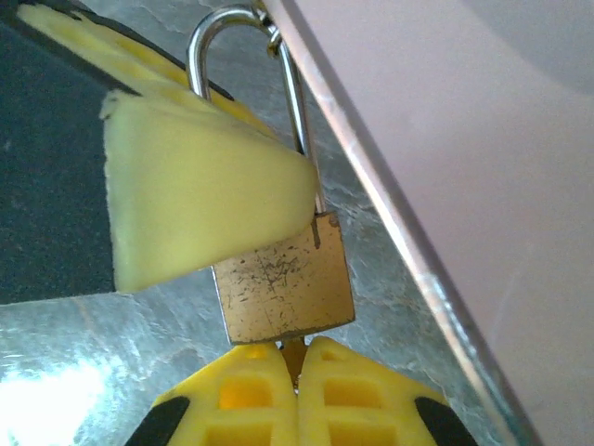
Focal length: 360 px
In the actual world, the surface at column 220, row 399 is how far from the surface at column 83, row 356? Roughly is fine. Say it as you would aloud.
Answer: Two hundred millimetres.
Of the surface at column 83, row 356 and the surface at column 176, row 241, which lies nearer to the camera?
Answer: The surface at column 176, row 241.
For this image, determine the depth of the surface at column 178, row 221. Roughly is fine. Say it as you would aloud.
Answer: Sixty-three millimetres.
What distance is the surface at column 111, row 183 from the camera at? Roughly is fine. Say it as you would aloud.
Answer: Fifty-eight millimetres.
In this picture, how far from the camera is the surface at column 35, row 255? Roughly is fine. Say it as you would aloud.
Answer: Sixty-three millimetres.
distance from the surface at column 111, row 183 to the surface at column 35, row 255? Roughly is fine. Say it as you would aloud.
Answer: Twenty-one millimetres.
